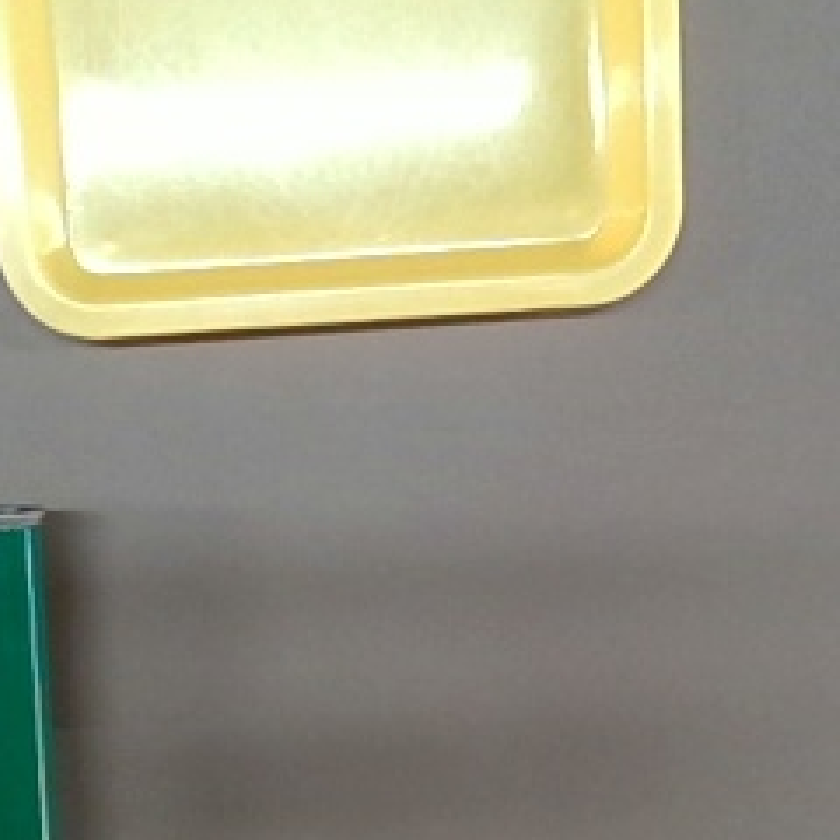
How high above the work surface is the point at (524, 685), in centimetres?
0.0
